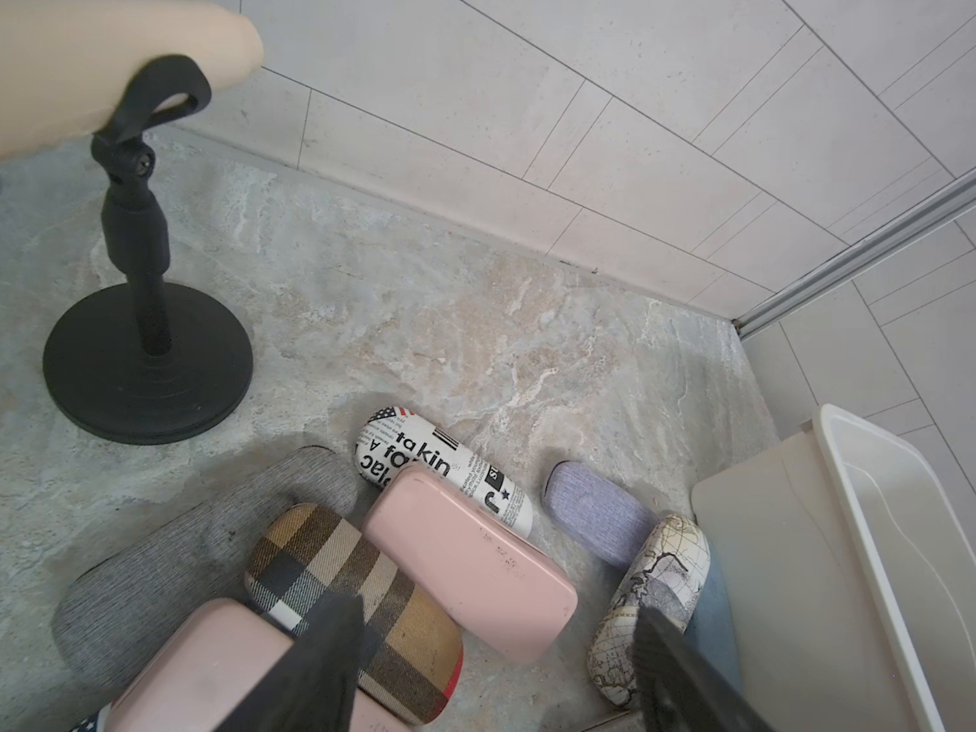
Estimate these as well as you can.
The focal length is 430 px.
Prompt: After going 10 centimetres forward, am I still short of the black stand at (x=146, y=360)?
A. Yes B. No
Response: A

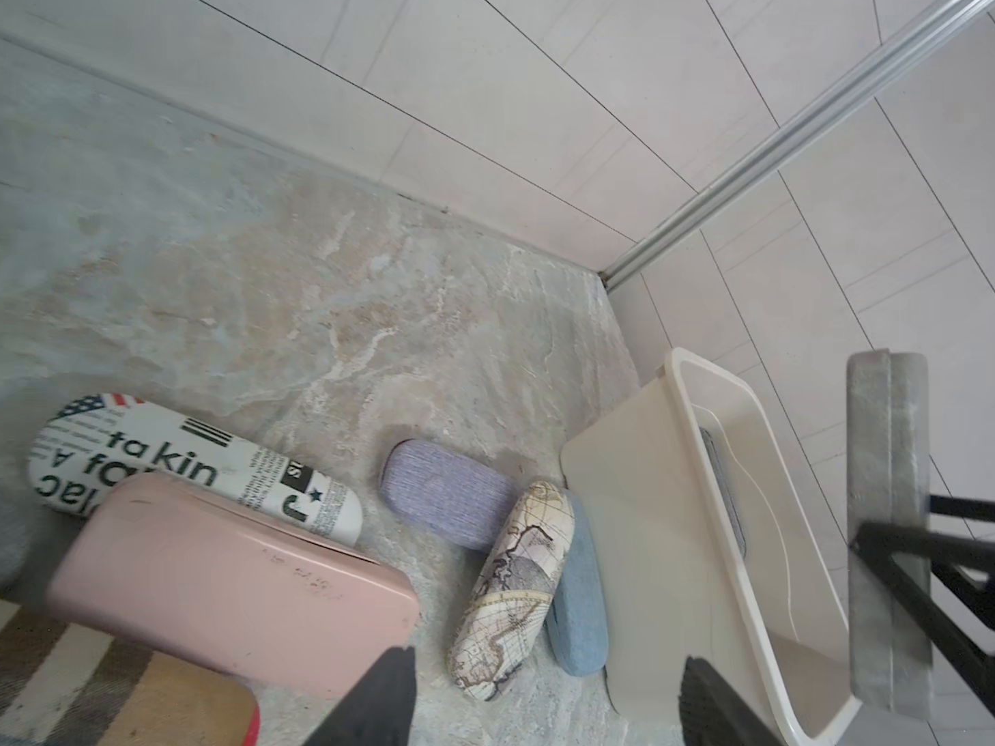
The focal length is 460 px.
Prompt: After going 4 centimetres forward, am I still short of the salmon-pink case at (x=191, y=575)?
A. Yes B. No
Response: A

